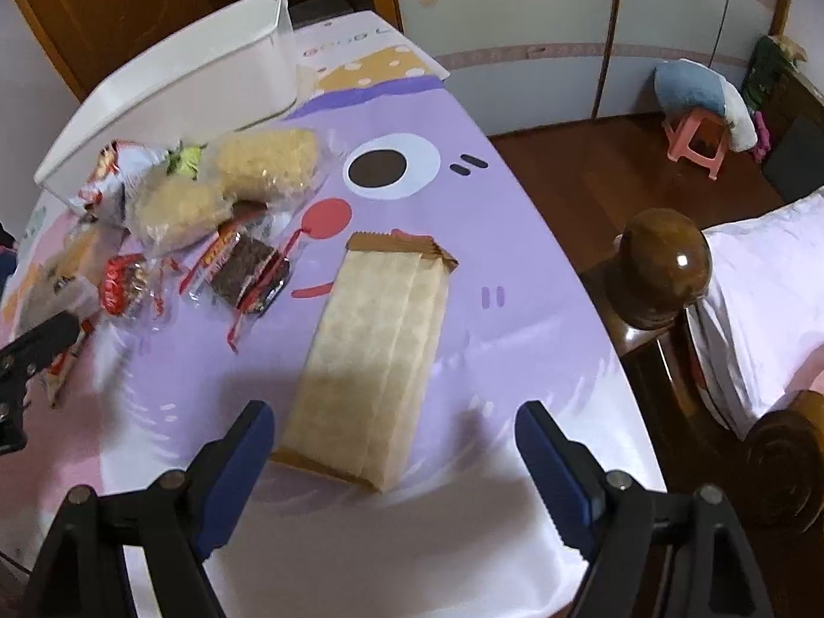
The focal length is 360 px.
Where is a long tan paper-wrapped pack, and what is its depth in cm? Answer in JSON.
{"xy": [355, 413], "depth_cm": 15.1}
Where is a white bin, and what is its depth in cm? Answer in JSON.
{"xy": [223, 74], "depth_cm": 23.0}
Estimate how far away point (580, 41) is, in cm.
83.6
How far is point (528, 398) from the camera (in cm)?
15.5
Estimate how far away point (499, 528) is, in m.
0.13
